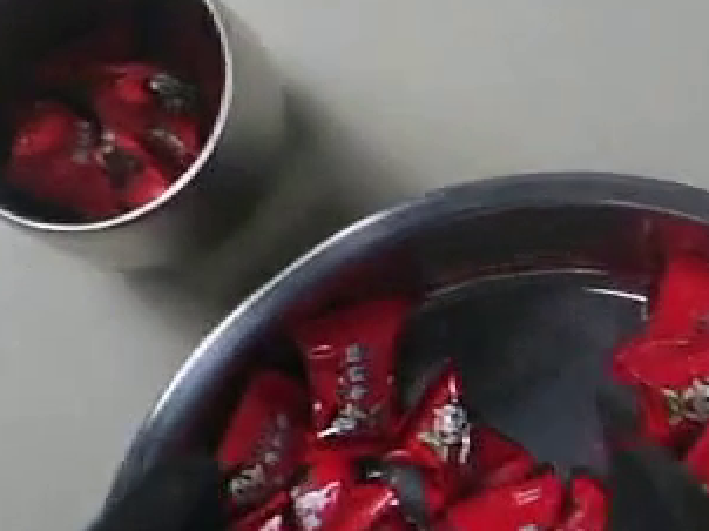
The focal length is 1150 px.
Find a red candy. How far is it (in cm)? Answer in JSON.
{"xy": [348, 344], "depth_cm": 29.5}
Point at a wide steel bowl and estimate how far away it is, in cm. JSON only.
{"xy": [527, 271], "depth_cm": 30.5}
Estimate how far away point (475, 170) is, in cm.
31.9
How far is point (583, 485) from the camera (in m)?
0.30
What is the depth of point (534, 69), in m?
0.32
